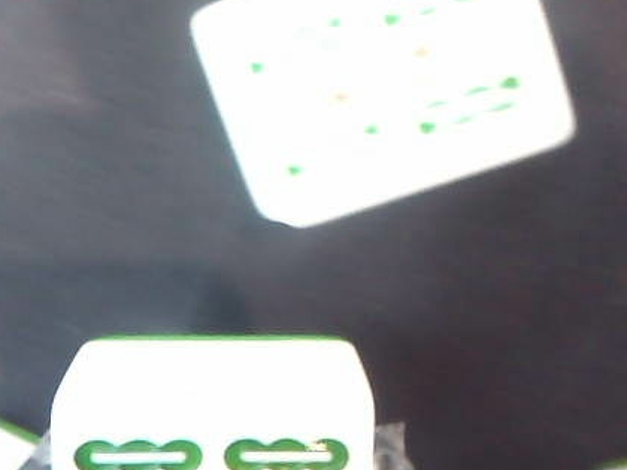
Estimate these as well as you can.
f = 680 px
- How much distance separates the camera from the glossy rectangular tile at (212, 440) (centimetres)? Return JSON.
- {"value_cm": 8.6}
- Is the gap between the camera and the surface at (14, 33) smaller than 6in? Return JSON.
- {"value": true}
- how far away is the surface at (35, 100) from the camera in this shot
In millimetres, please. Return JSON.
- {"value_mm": 122}
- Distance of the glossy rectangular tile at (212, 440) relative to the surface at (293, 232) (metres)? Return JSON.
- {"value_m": 0.046}
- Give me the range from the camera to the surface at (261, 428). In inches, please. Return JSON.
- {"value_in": 3.4}
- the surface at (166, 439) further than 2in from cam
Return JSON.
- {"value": true}
